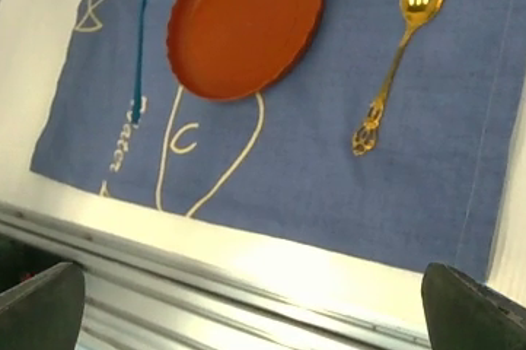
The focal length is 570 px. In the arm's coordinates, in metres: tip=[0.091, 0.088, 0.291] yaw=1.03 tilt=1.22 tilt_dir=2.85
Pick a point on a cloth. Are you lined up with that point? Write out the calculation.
Cloth: at (462, 129)
Spot straight below the gripper: (489, 319)
Offset right in the image: about -0.004 m
Offset up in the image: about 0.135 m
Image right, in the arm's axes = (cos(yaw), sin(yaw)) = (cos(1.03), sin(1.03)) = (0.515, 0.857)
Image up, in the arm's axes = (-sin(yaw), cos(yaw)) = (-0.857, 0.515)
Move = offset right * image right + offset up * image up = -0.004 * (0.515, 0.857) + 0.135 * (-0.857, 0.515) = (-0.118, 0.066) m
Goal = tip + move = (0.091, 0.088) + (-0.118, 0.066) = (-0.027, 0.154) m
Distance to move = sqrt((-0.118)^2 + 0.066^2) = 0.135 m
Lined up (within 0.02 m)? 0.135 >= 0.02, so no
